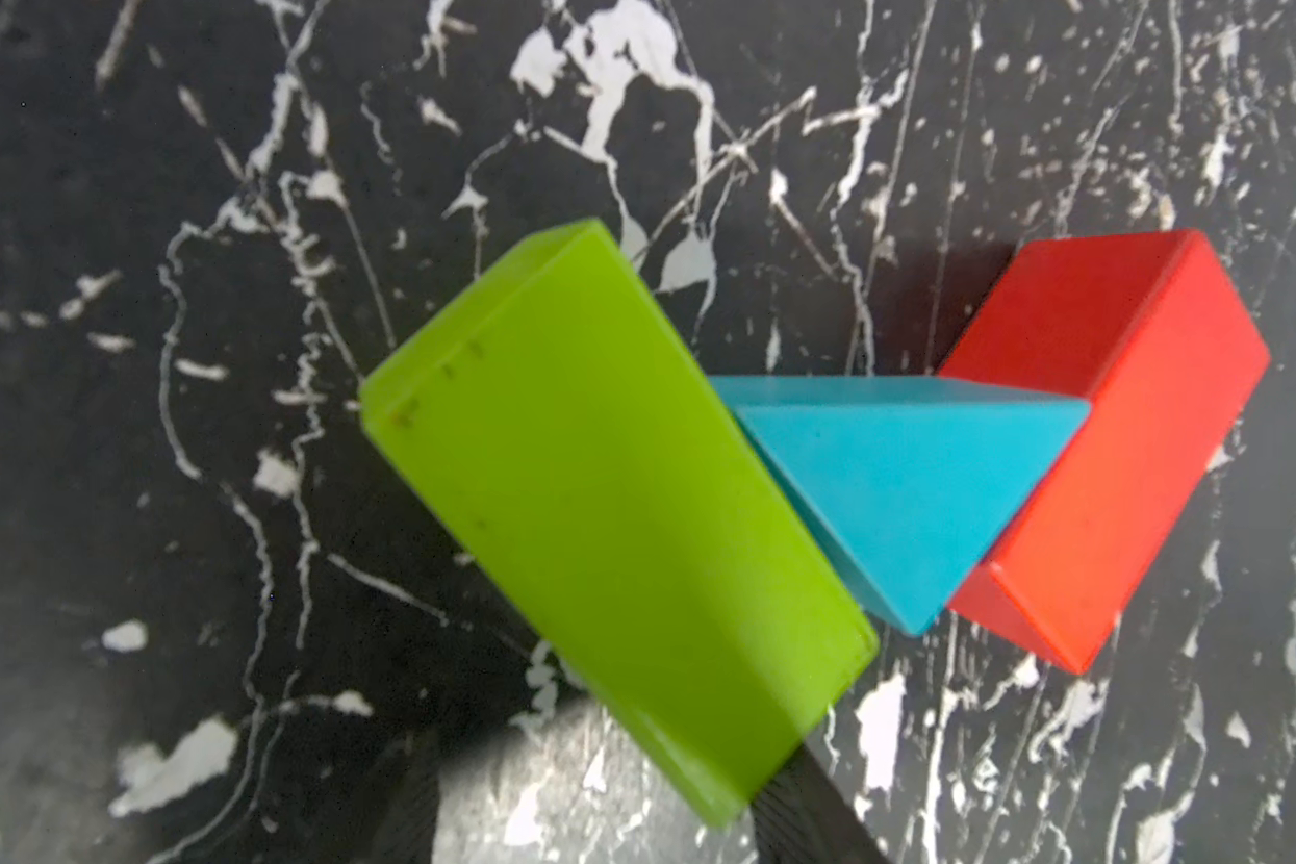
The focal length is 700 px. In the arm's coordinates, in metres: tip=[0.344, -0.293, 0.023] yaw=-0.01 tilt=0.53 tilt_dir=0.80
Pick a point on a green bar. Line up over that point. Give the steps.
Green bar: pixel (611, 516)
Spot straight below the gripper: (575, 730)
Offset right in the image ≈ -0.008 m, after correcting for the viewing angle (in raw pixels, the point is right of the landing spot)
Offset up in the image ≈ 0.040 m
Image right, in the arm's axes = (cos(yaw), sin(yaw)) = (cos(-0.01), sin(-0.01)) = (1.000, -0.010)
Image up, in the arm's axes = (-sin(yaw), cos(yaw)) = (0.010, 1.000)
Move = offset right × image right + offset up × image up = -0.008 × (1.000, -0.010) + 0.040 × (0.010, 1.000) = (-0.008, 0.040) m
Target = tip + move = (0.344, -0.293) + (-0.008, 0.040) = (0.336, -0.253) m
Distance to move = √((-0.008)² + 0.040²) = 0.041 m
Lined up before the move (within 0.02 m)? 0.041 ≥ 0.02, so no
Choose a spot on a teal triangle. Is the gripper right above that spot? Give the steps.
Teal triangle: pixel (909, 494)
Spot straight below the gripper: (575, 730)
Offset right in the image ≈ 0.031 m
Offset up in the image ≈ 0.038 m
Image right, in the arm's axes = (cos(yaw), sin(yaw)) = (cos(-0.01), sin(-0.01)) = (1.000, -0.010)
Image up, in the arm's axes = (-sin(yaw), cos(yaw)) = (0.010, 1.000)
Move = offset right × image right + offset up × image up = 0.031 × (1.000, -0.010) + 0.038 × (0.010, 1.000) = (0.031, 0.038) m
Target = tip + move = (0.344, -0.293) + (0.031, 0.038) = (0.375, -0.255) m
Distance to move = √(0.031² + 0.038²) = 0.049 m
Lined up (within 0.02 m)? 0.049 ≥ 0.02, so no
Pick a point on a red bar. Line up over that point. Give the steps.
Red bar: pixel (1114, 450)
Spot straight below the gripper: (575, 730)
Offset right in the image ≈ 0.066 m
Offset up in the image ≈ 0.041 m
Image right, in the arm's axes = (cos(yaw), sin(yaw)) = (cos(-0.01), sin(-0.01)) = (1.000, -0.010)
Image up, in the arm's axes = (-sin(yaw), cos(yaw)) = (0.010, 1.000)
Move = offset right × image right + offset up × image up = 0.066 × (1.000, -0.010) + 0.041 × (0.010, 1.000) = (0.066, 0.040) m
Target = tip + move = (0.344, -0.293) + (0.066, 0.040) = (0.410, -0.253) m
Distance to move = √(0.066² + 0.040²) = 0.077 m
Lined up before the move (within 0.02 m)? 0.077 ≥ 0.02, so no
